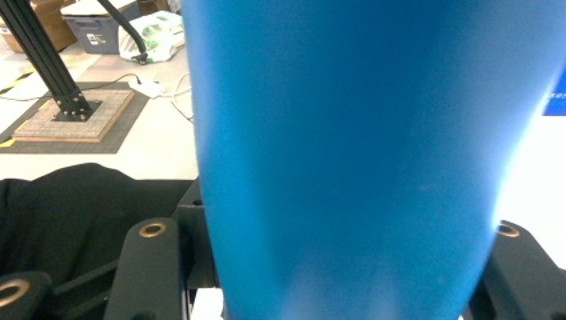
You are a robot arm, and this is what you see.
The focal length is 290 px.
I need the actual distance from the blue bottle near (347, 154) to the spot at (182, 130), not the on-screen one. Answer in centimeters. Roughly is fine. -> About 182 cm
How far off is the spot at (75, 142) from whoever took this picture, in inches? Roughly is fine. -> About 68 in
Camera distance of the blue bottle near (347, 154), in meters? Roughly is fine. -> About 0.04 m
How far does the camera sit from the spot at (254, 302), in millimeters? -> About 63 mm
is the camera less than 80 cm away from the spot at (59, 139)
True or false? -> False
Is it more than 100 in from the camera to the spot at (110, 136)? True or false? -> False
